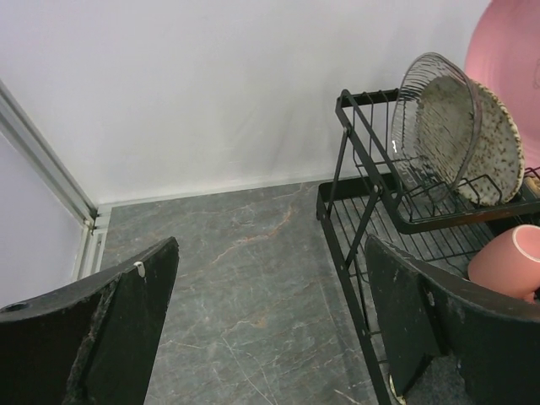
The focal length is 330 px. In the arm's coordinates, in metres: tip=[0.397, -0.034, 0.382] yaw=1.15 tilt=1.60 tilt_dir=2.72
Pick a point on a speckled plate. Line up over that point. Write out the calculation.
Speckled plate: at (498, 159)
Spot straight below the gripper: (285, 403)
Offset right in the picture ≈ 0.208 m
Offset up in the picture ≈ 0.148 m
Picture right, in the arm's axes = (cos(yaw), sin(yaw)) = (cos(1.15), sin(1.15)) = (0.408, 0.913)
Picture up, in the arm's axes = (-sin(yaw), cos(yaw)) = (-0.913, 0.408)
Move = offset right × picture right + offset up × picture up = 0.208 × (0.408, 0.913) + 0.148 × (-0.913, 0.408) = (-0.050, 0.250) m
New position = tip + move = (0.397, -0.034) + (-0.050, 0.250) = (0.347, 0.216) m
Distance to move = √((-0.050)² + 0.250²) = 0.255 m
Lined up before the move (within 0.02 m)? 0.255 ≥ 0.02, so no
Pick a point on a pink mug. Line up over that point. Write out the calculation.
Pink mug: at (504, 267)
Spot straight below the gripper: (285, 403)
Offset right in the picture ≈ 0.294 m
Offset up in the picture ≈ 0.134 m
Picture right, in the arm's axes = (cos(yaw), sin(yaw)) = (cos(1.15), sin(1.15)) = (0.408, 0.913)
Picture up, in the arm's axes = (-sin(yaw), cos(yaw)) = (-0.913, 0.408)
Move = offset right × picture right + offset up × picture up = 0.294 × (0.408, 0.913) + 0.134 × (-0.913, 0.408) = (-0.002, 0.323) m
New position = tip + move = (0.397, -0.034) + (-0.002, 0.323) = (0.395, 0.289) m
Distance to move = √((-0.002)² + 0.323²) = 0.323 m
Lined up before the move (within 0.02 m)? 0.323 ≥ 0.02, so no
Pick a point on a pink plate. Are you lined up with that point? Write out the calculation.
Pink plate: at (503, 54)
Spot straight below the gripper: (285, 403)
Offset right in the picture ≈ 0.263 m
Offset up in the picture ≈ 0.291 m
Picture right, in the arm's axes = (cos(yaw), sin(yaw)) = (cos(1.15), sin(1.15)) = (0.408, 0.913)
Picture up, in the arm's axes = (-sin(yaw), cos(yaw)) = (-0.913, 0.408)
Move = offset right × picture right + offset up × picture up = 0.263 × (0.408, 0.913) + 0.291 × (-0.913, 0.408) = (-0.158, 0.359) m
New position = tip + move = (0.397, -0.034) + (-0.158, 0.359) = (0.239, 0.325) m
Distance to move = √((-0.158)² + 0.359²) = 0.392 m
Lined up (within 0.02 m)? 0.392 ≥ 0.02, so no
